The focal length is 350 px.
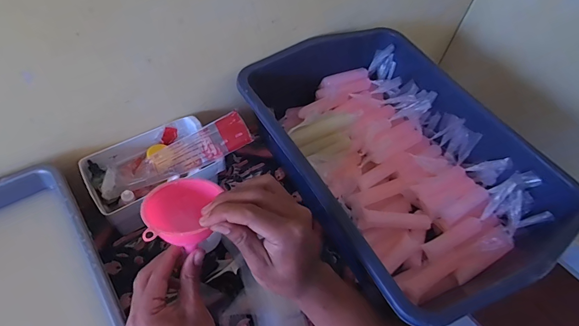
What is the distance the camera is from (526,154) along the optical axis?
21.61 inches

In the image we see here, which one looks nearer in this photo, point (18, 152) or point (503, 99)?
point (18, 152)

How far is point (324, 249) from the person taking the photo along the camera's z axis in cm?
56.5

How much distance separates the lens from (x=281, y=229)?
0.312 metres

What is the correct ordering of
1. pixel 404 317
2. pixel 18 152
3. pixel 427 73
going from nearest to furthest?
1. pixel 404 317
2. pixel 18 152
3. pixel 427 73

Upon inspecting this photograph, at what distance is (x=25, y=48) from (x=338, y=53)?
1.672ft

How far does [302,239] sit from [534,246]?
1.434 feet

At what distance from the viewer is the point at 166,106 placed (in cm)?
53.3

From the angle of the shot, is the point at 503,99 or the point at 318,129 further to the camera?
the point at 503,99

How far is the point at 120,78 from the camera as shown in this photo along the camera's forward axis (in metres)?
0.459

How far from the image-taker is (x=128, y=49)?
441 millimetres

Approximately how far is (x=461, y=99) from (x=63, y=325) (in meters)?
0.724

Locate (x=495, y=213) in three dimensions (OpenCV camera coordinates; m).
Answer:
(0.341, 0.084, 0.580)

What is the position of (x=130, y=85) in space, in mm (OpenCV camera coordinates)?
(-220, -107, 475)

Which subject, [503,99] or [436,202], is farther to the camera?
[503,99]

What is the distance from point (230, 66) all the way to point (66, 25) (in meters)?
0.240

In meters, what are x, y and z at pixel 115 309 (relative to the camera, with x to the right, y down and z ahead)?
(-0.190, 0.160, 0.367)

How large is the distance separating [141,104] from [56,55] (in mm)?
121

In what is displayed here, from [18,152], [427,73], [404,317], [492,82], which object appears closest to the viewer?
[404,317]

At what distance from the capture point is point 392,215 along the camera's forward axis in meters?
0.572

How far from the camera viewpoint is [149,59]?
18.61 inches

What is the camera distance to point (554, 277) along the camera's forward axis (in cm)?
99.6

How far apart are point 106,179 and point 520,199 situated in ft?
2.077
